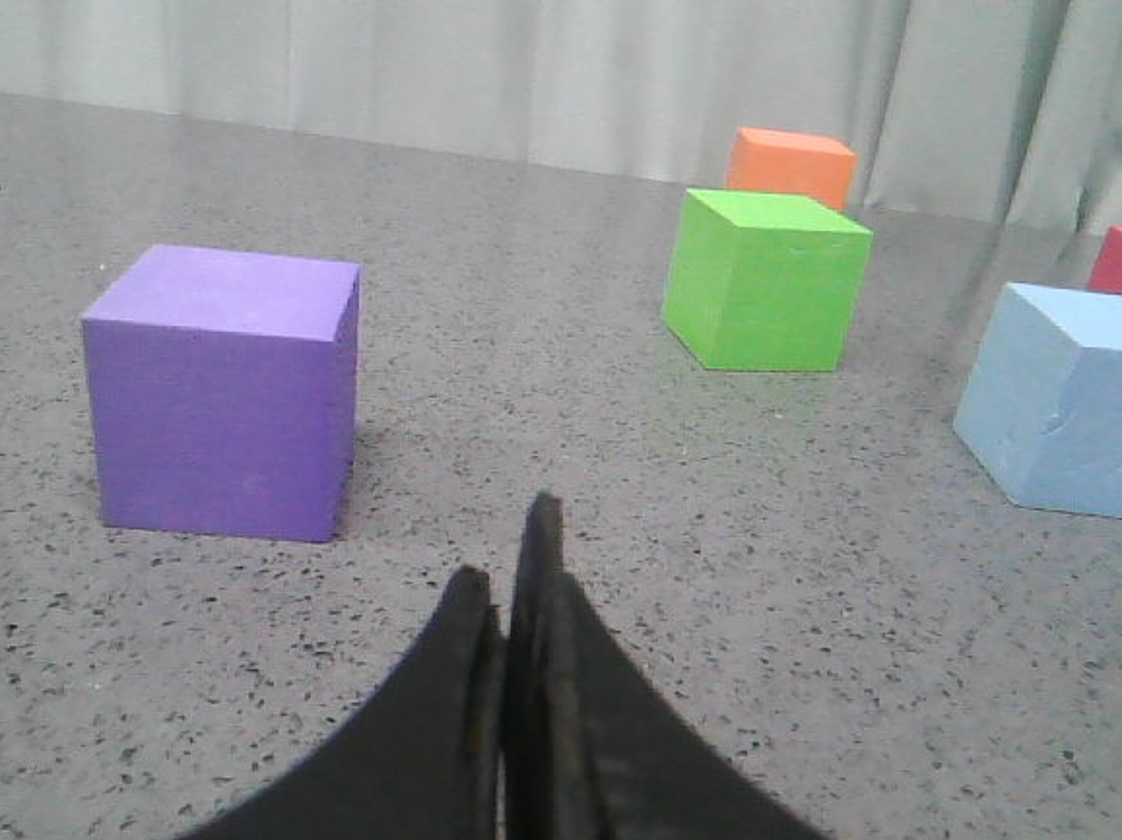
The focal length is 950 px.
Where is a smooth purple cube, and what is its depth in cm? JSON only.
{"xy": [222, 388], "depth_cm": 23.5}
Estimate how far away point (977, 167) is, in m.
0.713
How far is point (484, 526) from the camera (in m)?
0.273
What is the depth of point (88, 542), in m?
0.247
